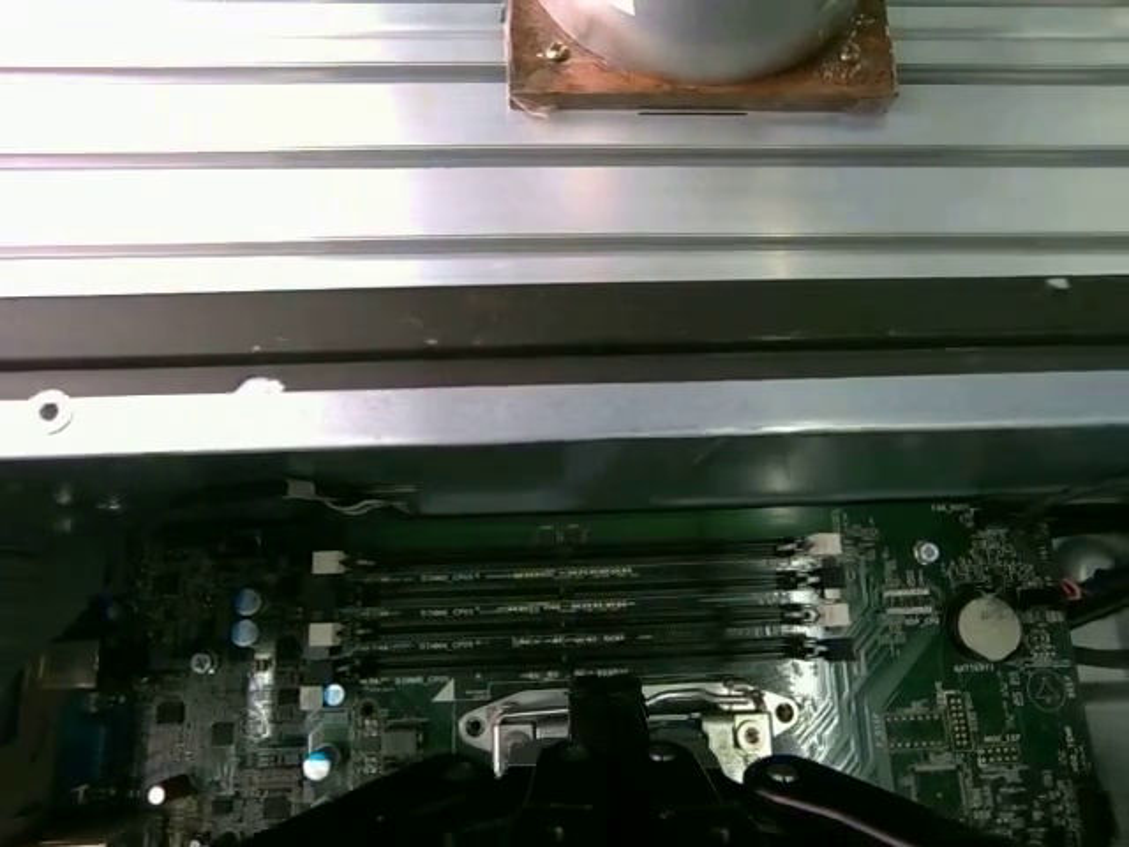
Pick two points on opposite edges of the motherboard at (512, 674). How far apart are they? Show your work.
Real size ≈ 28.9 cm
Endpoints: (145, 674), (1075, 674)
Size in pixels = 1075 − 145 = 930 px
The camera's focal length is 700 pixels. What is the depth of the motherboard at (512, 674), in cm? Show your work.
Depth = focal length × real size ÷ size in pixels = 700 × 28.9 ÷ 930 = 21.8 cm
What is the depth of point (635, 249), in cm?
27.1
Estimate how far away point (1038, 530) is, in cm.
22.9
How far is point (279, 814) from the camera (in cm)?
20.1
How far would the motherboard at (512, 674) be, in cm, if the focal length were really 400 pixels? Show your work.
Depth = focal length × real size ÷ size in pixels = 400 × 28.9 ÷ 930 = 12.4 cm
